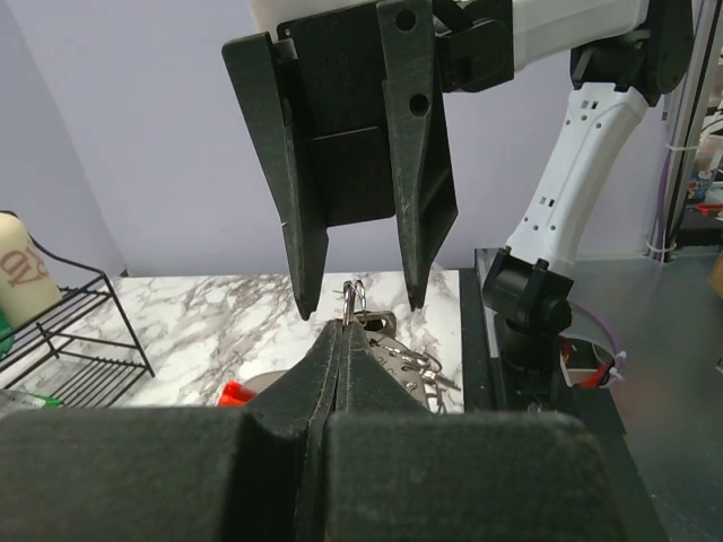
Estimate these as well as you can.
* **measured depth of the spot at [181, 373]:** 62.2 cm
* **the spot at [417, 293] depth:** 16.9 cm
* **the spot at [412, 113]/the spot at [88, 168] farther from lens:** the spot at [88, 168]
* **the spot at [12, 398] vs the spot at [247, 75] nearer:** the spot at [247, 75]
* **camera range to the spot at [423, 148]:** 17.8 cm
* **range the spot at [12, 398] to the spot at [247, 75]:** 49.5 cm
